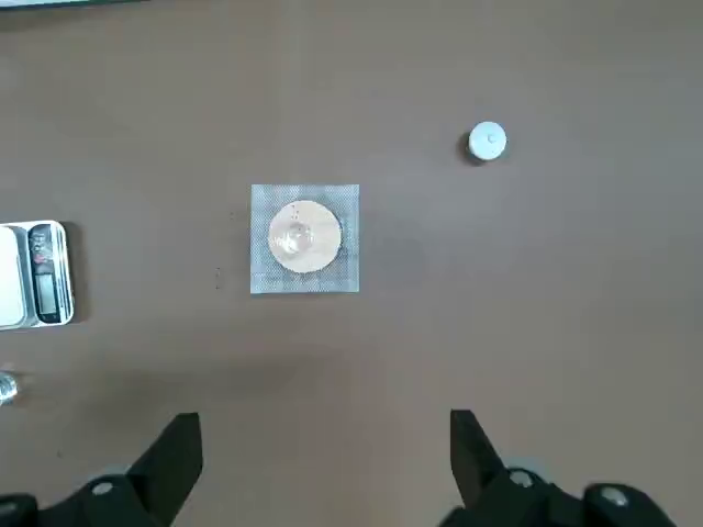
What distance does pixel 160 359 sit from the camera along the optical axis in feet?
2.04

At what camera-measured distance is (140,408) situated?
623 mm

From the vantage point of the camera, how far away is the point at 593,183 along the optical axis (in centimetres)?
61.9

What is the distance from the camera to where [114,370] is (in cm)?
62.0

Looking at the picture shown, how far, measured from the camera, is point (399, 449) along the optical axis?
2.065 feet

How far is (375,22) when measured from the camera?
608mm

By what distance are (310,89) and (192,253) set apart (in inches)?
11.46

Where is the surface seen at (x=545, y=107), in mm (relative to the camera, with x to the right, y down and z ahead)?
(280, -230, 614)

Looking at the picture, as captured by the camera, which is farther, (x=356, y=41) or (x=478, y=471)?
(x=356, y=41)

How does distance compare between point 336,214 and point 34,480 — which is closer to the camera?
point 336,214

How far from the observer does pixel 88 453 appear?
62.4 cm

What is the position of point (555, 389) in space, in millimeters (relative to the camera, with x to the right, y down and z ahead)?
(301, 185, 629)

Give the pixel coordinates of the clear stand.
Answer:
(304,238)

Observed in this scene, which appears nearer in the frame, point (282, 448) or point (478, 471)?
point (478, 471)

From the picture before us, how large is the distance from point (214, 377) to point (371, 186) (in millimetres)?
362

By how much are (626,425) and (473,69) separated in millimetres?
574

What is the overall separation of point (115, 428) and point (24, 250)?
285 mm

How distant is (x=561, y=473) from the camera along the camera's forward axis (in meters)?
0.63
